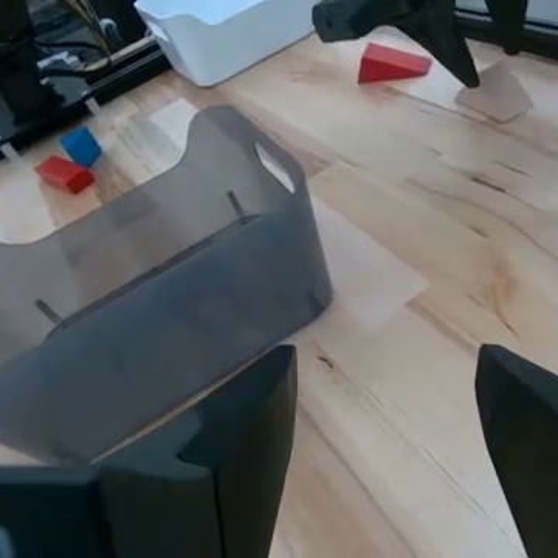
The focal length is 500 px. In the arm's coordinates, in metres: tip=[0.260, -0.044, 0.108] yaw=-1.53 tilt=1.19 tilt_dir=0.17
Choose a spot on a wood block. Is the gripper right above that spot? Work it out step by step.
Wood block: at (498, 99)
Where the gripper would land: (468, 548)
Gap right in the image ≈ 0.081 m
Gap up in the image ≈ 0.311 m
Image right, in the arm's axes = (cos(yaw), sin(yaw)) = (cos(-1.53), sin(-1.53)) = (0.041, -0.999)
Image up, in the arm's axes = (-sin(yaw), cos(yaw)) = (0.999, 0.041)
Move = gap right * image right + gap up * image up = 0.081 * (0.041, -0.999) + 0.311 * (0.999, 0.041) = (0.314, -0.068) m
Goal = tip + move = (0.260, -0.044) + (0.314, -0.068) = (0.574, -0.112) m
Length of the move = sqrt(0.314^2 + (-0.068)^2) = 0.321 m
Lined up (within 0.02 m)? 0.321 >= 0.02, so no
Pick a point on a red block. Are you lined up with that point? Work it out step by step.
Red block: at (388, 62)
Where the gripper would land: (468, 548)
Gap right in the image ≈ 0.005 m, ignoring height (the point only appears left of the landing spot because of the viewpoint)
Gap up in the image ≈ 0.392 m
Image right, in the arm's axes = (cos(yaw), sin(yaw)) = (cos(-1.53), sin(-1.53)) = (0.041, -0.999)
Image up, in the arm's axes = (-sin(yaw), cos(yaw)) = (0.999, 0.041)
Move = gap right * image right + gap up * image up = 0.005 * (0.041, -0.999) + 0.392 * (0.999, 0.041) = (0.392, 0.011) m
Goal = tip + move = (0.260, -0.044) + (0.392, 0.011) = (0.652, -0.033) m
Length of the move = sqrt(0.392^2 + 0.011^2) = 0.392 m
Lined up (within 0.02 m)? 0.392 >= 0.02, so no
